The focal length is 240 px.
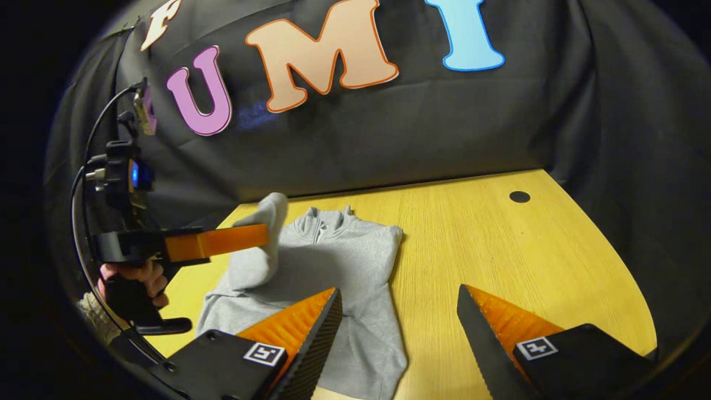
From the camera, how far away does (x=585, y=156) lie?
1.572 ft

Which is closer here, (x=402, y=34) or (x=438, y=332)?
(x=438, y=332)

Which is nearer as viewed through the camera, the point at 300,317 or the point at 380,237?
the point at 300,317

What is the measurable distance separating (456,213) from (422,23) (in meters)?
0.562

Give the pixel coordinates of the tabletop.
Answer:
[536,269]

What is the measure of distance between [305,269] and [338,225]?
6.36 inches

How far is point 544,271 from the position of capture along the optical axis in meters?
0.292

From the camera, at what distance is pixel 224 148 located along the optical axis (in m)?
0.683

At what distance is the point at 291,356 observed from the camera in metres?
0.077

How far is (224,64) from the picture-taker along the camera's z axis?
0.515 m

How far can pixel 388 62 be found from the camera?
500mm

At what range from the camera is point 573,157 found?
494 mm

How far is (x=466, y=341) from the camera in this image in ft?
0.795

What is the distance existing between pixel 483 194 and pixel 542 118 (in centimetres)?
32.5

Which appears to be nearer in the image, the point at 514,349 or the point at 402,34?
the point at 514,349

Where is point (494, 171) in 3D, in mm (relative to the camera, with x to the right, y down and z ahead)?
(404, -95, 598)

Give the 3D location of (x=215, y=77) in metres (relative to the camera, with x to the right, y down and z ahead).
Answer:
(-0.442, -0.397, 0.520)

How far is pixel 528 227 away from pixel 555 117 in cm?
41.1
